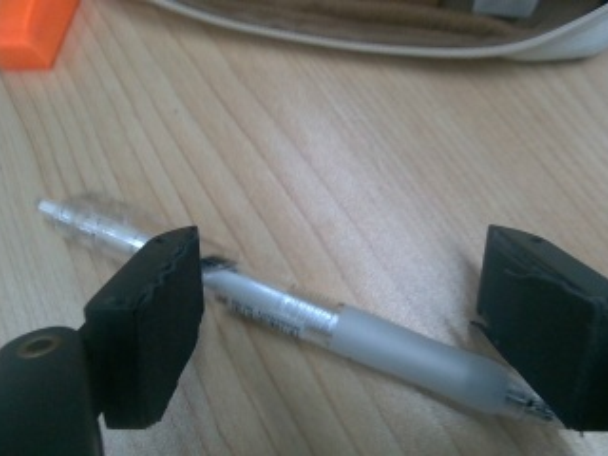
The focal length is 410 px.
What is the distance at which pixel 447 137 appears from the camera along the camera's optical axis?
0.414ft

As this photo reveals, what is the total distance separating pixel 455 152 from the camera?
0.124 m

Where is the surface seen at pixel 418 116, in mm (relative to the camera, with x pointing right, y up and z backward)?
(36, 35, -130)

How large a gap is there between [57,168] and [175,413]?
90 millimetres

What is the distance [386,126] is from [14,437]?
116mm

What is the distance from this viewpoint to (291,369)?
0.103m

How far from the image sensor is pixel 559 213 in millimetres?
112

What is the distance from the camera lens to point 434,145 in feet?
0.411

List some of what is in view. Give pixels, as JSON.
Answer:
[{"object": "clear pen", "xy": [320, 327]}]

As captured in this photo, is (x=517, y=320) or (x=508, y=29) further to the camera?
(x=508, y=29)

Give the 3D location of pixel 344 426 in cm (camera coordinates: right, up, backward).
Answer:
(1.0, -4.7, -9.6)

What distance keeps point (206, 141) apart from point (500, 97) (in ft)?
0.313

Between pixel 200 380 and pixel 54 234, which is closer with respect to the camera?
pixel 200 380

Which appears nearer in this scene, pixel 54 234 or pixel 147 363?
pixel 147 363

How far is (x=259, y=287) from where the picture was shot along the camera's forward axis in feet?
0.342

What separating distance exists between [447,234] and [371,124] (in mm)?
43

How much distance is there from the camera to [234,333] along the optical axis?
0.355 feet

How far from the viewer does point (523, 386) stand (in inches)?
3.46
